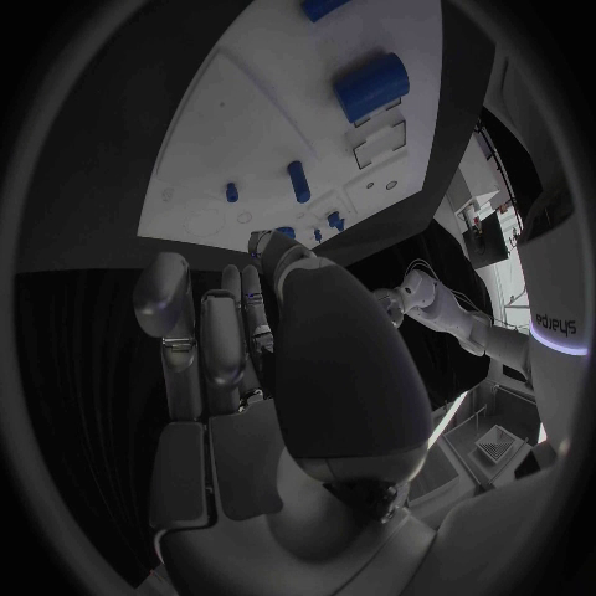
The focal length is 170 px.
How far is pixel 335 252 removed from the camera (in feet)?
1.750

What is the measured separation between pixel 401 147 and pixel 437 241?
1412mm

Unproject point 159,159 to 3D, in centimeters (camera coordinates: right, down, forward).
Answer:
(-11.2, -9.2, 9.6)

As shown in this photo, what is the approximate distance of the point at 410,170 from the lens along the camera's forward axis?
21.3 centimetres

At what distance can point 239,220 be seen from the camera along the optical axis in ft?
0.739

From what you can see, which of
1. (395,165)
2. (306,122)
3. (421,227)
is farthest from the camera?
(421,227)

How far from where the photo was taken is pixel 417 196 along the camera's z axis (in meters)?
0.310

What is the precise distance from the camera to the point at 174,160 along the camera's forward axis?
10.0 centimetres

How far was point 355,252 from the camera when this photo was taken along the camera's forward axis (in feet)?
1.987

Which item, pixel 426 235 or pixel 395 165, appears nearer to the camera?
pixel 395 165

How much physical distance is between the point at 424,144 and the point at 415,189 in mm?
135

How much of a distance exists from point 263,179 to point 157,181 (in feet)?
0.370

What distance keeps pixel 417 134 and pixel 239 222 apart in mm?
269

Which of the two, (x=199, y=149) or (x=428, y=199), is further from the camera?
(x=428, y=199)

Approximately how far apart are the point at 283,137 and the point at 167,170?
10.6cm

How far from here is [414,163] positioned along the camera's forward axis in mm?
195

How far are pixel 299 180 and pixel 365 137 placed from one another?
0.265ft

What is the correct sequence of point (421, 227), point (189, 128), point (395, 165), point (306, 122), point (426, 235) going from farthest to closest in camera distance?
point (426, 235) → point (421, 227) → point (395, 165) → point (306, 122) → point (189, 128)

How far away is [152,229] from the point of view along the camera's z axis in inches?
6.53

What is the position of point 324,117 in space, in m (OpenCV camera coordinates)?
(0.029, -0.135, 0.121)

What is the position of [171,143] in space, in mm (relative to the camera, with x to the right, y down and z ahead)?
(-93, -94, 87)

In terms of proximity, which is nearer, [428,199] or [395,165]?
[395,165]

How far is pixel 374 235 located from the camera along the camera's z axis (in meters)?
0.492
